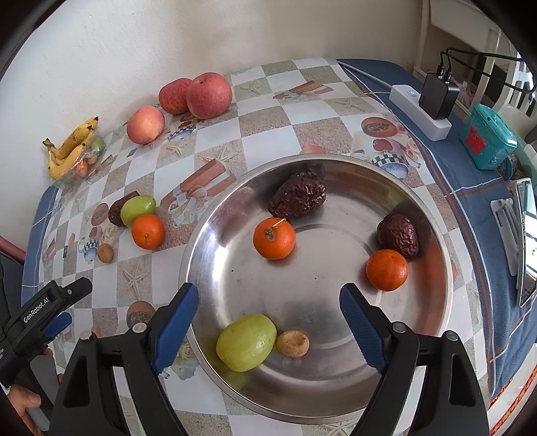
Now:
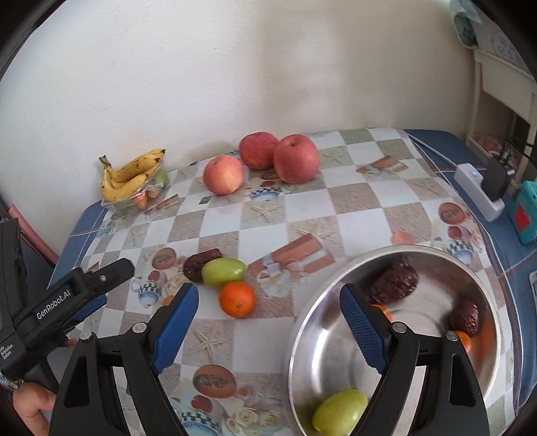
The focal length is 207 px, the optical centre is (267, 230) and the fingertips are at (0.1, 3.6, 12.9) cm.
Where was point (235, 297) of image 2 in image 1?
[143, 228]
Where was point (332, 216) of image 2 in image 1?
[237, 140]
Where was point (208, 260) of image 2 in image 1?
[126, 201]
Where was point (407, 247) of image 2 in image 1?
[310, 155]
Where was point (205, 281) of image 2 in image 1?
[123, 221]
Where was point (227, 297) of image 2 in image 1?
[136, 230]
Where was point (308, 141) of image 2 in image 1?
[217, 76]
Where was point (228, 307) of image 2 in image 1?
[138, 239]
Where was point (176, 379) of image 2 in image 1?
[115, 323]
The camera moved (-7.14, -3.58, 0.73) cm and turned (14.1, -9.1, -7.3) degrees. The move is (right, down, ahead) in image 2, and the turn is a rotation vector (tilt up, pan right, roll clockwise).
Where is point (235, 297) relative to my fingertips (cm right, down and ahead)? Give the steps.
Same point in image 1: (143, 228)
Lens distortion: too large to triangulate
Depth by eye ≈ 20.0 cm
Right of the camera ≈ -3.2 cm
Down from the camera ≈ 6.8 cm
Offset = (right, down, depth) − fingertips = (-3.2, 6.8, 20.0) − (0.1, 3.6, 12.9) = (-3.3, 3.2, 7.1) cm
Would closing now pinch that exact spot? no
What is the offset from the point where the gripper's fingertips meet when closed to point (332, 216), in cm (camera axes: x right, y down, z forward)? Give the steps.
Same point in image 1: (237, 140)
Lens distortion: too large to triangulate
Depth by eye ≈ 26.3 cm
Right of the camera ≈ 8.6 cm
Down from the camera ≈ -1.8 cm
Offset = (right, down, depth) − fingertips = (8.6, -1.8, 26.3) − (0.1, 3.6, 12.9) = (8.5, -5.4, 13.4) cm
Would closing now pinch that exact spot? no
